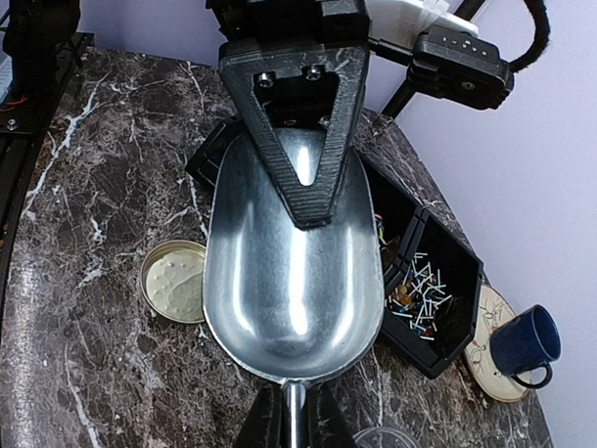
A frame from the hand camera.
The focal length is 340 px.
farthest of point (121, 219) and point (271, 47): point (121, 219)
shallower of point (31, 23) and point (565, 199): point (31, 23)
depth to point (25, 314) (centimeters): 20
camera depth of point (312, 291) (centimeters): 12
